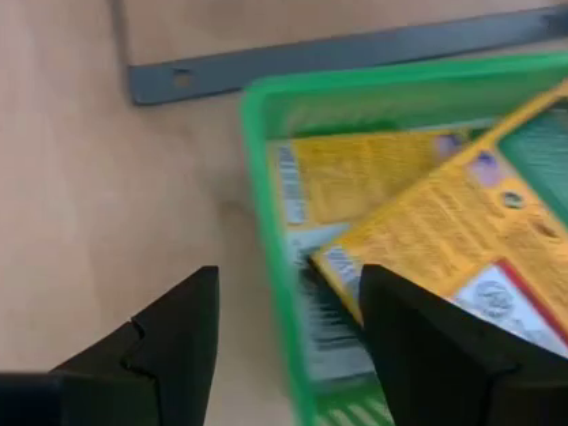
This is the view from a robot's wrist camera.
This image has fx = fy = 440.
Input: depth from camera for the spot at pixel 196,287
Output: Approx. 3.5 inches.
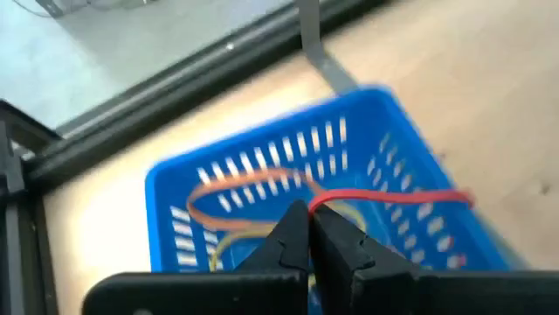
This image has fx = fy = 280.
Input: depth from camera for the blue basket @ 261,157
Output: Approx. 5.4 inches.
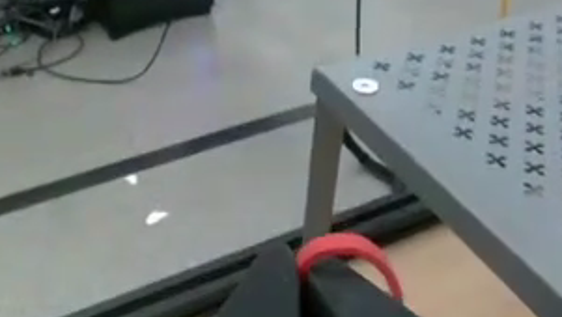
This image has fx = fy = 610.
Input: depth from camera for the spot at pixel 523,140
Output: Approx. 7.9 inches.
